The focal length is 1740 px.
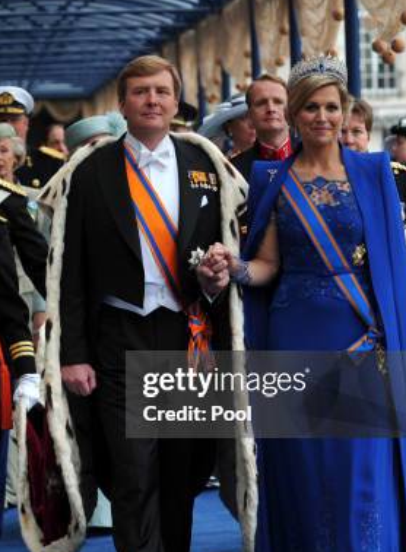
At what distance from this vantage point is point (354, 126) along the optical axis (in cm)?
734

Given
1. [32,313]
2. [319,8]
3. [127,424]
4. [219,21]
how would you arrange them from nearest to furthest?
[127,424]
[32,313]
[319,8]
[219,21]

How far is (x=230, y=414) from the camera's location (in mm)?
5500

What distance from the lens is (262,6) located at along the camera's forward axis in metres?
15.2

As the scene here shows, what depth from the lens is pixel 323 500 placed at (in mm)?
5433

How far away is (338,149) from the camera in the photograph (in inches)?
220

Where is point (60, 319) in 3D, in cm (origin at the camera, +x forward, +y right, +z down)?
(541, -44, 13)

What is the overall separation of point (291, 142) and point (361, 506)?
236 centimetres

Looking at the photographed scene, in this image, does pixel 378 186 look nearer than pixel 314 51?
Yes

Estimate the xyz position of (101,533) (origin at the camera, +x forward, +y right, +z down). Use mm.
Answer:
(7646, -446, 1132)

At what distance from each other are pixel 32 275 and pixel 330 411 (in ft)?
4.80

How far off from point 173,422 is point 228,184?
30.9 inches

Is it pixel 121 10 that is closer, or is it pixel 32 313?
pixel 32 313

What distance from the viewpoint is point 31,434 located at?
5721mm

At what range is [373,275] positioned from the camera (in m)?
5.41

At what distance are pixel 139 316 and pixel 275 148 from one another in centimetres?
185

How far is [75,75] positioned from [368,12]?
2359 centimetres

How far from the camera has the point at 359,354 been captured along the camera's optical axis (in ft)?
17.9

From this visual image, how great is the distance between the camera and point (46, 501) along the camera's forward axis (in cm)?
552

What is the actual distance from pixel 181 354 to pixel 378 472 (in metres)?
0.71

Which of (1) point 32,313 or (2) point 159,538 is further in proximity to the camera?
(1) point 32,313

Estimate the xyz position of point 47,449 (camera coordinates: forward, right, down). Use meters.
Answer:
(5.50, -0.49, 0.55)

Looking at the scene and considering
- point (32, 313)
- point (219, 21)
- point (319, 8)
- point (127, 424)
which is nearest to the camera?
point (127, 424)
